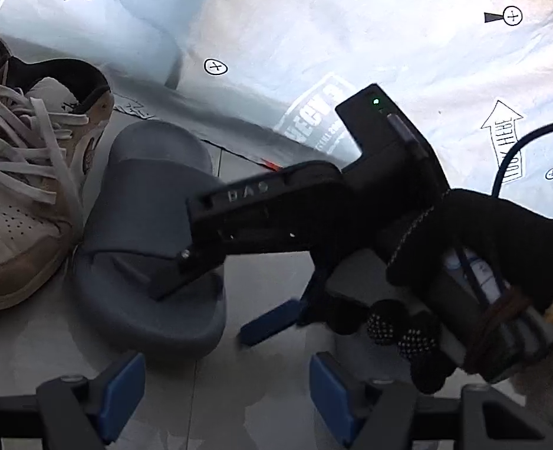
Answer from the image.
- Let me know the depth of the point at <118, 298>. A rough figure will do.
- Depth: 11 inches.
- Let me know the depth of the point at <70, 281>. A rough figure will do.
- Depth: 11 inches.
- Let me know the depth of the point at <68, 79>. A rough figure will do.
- Depth: 13 inches.
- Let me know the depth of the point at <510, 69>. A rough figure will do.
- Depth: 19 inches.
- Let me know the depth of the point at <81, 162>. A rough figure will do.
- Depth: 12 inches.
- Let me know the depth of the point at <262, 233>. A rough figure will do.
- Depth: 9 inches.
